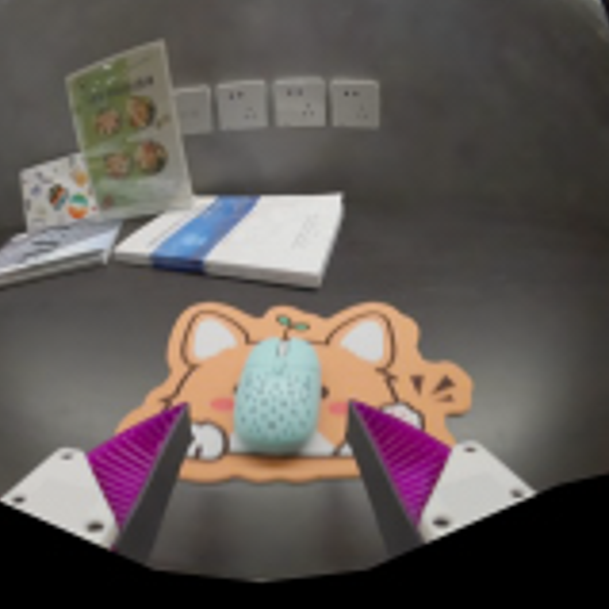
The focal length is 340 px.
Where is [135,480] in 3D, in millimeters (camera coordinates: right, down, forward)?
(-53, 60, 89)

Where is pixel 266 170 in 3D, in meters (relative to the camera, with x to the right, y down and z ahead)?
(-0.069, -0.254, 0.599)

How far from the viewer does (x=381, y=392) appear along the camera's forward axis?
10.24 inches

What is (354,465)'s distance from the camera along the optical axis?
20.8 centimetres

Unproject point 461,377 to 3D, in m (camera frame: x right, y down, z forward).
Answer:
(0.139, 0.065, 0.267)

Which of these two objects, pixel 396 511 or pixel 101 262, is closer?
pixel 396 511

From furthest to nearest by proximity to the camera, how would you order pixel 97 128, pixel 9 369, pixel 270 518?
pixel 97 128, pixel 9 369, pixel 270 518

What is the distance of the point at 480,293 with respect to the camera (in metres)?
0.38

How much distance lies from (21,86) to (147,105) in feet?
1.37

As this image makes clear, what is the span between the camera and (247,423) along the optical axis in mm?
202

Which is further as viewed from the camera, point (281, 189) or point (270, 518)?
point (281, 189)

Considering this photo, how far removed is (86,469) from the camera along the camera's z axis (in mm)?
78

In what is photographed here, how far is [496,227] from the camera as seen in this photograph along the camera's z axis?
539mm

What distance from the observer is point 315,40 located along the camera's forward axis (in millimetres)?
458

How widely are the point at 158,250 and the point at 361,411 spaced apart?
37.0 centimetres

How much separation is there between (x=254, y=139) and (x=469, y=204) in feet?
1.52

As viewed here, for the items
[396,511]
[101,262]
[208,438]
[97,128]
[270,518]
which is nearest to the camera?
[396,511]

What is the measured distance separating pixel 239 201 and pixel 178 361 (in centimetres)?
35.7

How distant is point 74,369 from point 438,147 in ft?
2.27

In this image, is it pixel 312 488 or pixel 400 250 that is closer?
pixel 312 488

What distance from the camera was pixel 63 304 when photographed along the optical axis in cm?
35.3

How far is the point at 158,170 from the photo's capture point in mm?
514

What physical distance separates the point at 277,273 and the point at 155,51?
1.397ft
